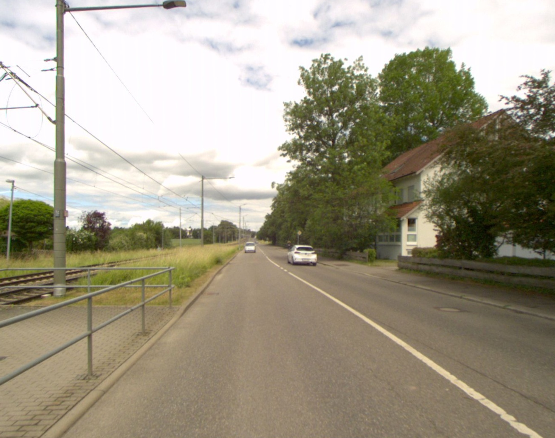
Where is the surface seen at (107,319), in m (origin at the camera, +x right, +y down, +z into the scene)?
(-3.71, 2.20, 8.07)

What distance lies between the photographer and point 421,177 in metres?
32.7

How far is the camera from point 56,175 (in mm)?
11073

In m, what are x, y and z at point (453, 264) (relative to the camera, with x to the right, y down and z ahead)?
(7.04, 1.87, 15.77)

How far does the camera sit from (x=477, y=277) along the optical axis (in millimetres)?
14298

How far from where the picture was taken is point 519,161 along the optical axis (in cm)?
1004

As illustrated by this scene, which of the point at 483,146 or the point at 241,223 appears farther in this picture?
the point at 241,223

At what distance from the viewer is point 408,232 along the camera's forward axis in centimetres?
3211

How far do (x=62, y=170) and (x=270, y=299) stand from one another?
286 inches

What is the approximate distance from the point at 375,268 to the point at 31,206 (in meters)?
32.0

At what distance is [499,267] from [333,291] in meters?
5.61

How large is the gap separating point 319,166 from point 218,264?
15106mm

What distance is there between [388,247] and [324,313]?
27097mm

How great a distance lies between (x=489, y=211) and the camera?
1411cm

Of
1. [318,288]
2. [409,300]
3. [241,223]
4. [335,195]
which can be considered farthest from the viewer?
[241,223]

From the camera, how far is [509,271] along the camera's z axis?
12.8 meters

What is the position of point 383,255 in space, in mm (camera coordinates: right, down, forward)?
(9588, 3458, 35536)

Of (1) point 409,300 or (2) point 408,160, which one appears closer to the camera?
(1) point 409,300

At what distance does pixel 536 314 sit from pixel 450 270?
6.99 m

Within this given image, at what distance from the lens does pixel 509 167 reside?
33.4 ft

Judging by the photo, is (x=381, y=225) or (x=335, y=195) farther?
(x=335, y=195)

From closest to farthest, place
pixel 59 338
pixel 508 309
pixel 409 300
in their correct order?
pixel 59 338, pixel 508 309, pixel 409 300

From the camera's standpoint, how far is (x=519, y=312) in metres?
9.28
